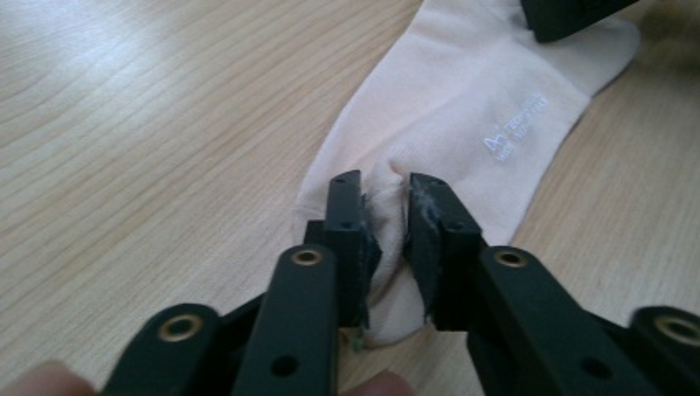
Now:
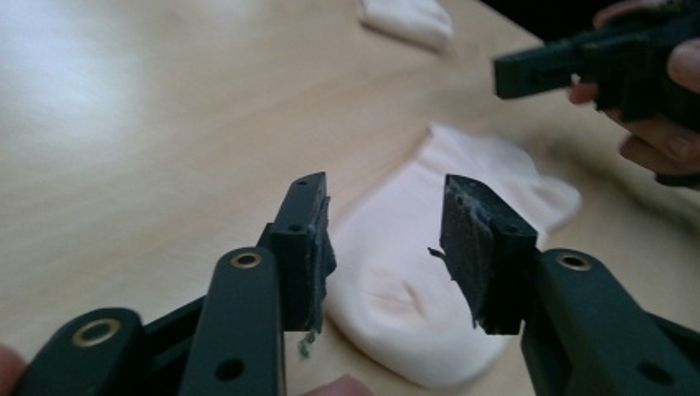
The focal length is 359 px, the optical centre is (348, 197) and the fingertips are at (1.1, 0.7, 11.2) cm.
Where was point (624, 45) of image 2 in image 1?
out of view
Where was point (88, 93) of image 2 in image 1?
out of view
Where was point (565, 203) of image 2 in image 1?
[616, 52]
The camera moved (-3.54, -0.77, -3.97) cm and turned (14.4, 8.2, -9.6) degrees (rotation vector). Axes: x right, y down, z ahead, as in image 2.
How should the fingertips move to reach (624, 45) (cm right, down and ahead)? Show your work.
In image 1: out of view, so can't triangulate
Depth ≈ 18.7 cm
Right of the camera ≈ 14.6 cm
Down from the camera ≈ -8.0 cm
Offset = (right, down, depth) − fingertips = (14.6, -8.0, 18.7) − (1.1, 0.7, 11.2) = (13.5, -8.7, 7.5) cm
If I closed now, would that point be between the fingertips? no
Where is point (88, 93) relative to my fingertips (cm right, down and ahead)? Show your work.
In image 1: out of view, so can't triangulate
Depth ≈ 16.3 cm
Right of the camera ≈ -12.0 cm
Down from the camera ≈ -4.8 cm
Offset = (right, down, depth) − fingertips = (-12.0, -4.8, 16.3) − (1.1, 0.7, 11.2) = (-13.1, -5.5, 5.1) cm
If I closed now, would that point be between the fingertips? no
